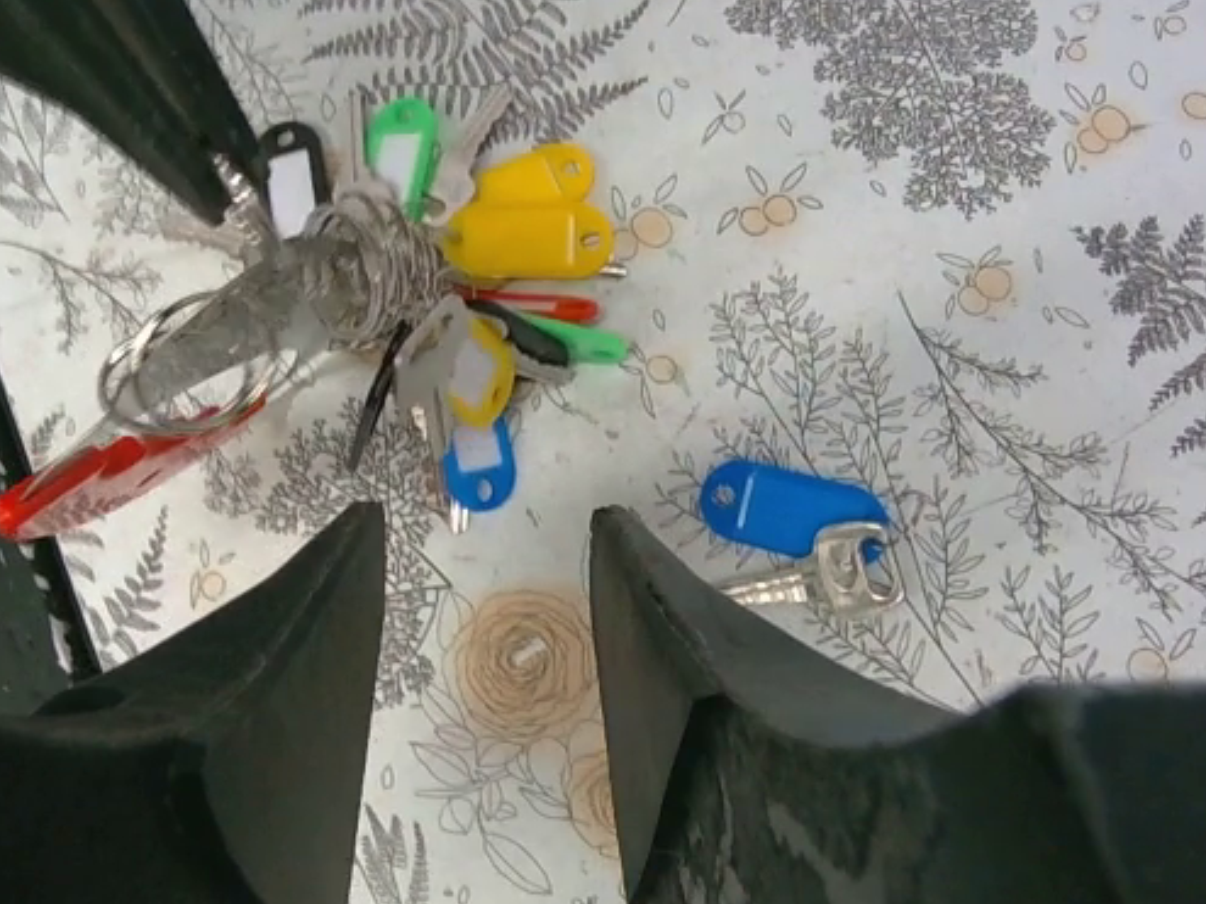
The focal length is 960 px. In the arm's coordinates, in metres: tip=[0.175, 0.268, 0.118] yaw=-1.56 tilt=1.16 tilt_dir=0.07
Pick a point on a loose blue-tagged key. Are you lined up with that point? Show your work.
Loose blue-tagged key: at (775, 510)
Going straight down, the gripper lands at: (550, 593)
Gap right in the image: about 0.059 m
Gap up in the image: about 0.020 m
Image right, in the arm's axes = (cos(yaw), sin(yaw)) = (cos(-1.56), sin(-1.56)) = (0.011, -1.000)
Image up, in the arm's axes = (-sin(yaw), cos(yaw)) = (1.000, 0.011)
Move = gap right * image right + gap up * image up = 0.059 * (0.011, -1.000) + 0.020 * (1.000, 0.011) = (0.021, -0.059) m
Target = tip + move = (0.175, 0.268) + (0.021, -0.059) = (0.196, 0.209) m
Length of the move = sqrt(0.021^2 + (-0.059)^2) = 0.063 m
Lined up (within 0.02 m)? 0.063 >= 0.02, so no
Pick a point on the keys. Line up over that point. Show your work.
Keys: at (495, 240)
Going straight down, the gripper lands at: (550, 593)
Gap right in the image: about -0.013 m
Gap up in the image: about 0.099 m
Image right, in the arm's axes = (cos(yaw), sin(yaw)) = (cos(-1.56), sin(-1.56)) = (0.011, -1.000)
Image up, in the arm's axes = (-sin(yaw), cos(yaw)) = (1.000, 0.011)
Move = gap right * image right + gap up * image up = -0.013 * (0.011, -1.000) + 0.099 * (1.000, 0.011) = (0.099, 0.014) m
Target = tip + move = (0.175, 0.268) + (0.099, 0.014) = (0.274, 0.282) m
Length of the move = sqrt(0.099^2 + 0.014^2) = 0.100 m
Lined up before the move (within 0.02 m)? 0.100 >= 0.02, so no
